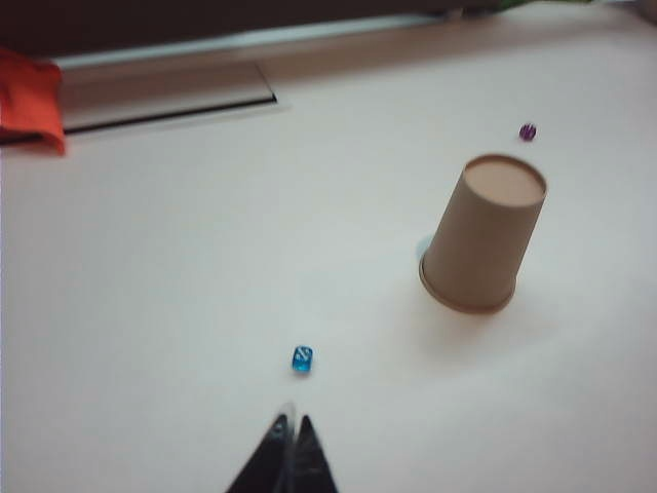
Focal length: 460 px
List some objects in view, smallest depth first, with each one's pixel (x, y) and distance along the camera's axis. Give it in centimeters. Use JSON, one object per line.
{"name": "blue dice", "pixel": [302, 357], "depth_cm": 29.2}
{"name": "brown paper cup", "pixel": [471, 263], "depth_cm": 31.0}
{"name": "orange cloth", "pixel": [29, 105], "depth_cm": 44.1}
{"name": "purple dice", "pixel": [527, 131], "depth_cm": 49.5}

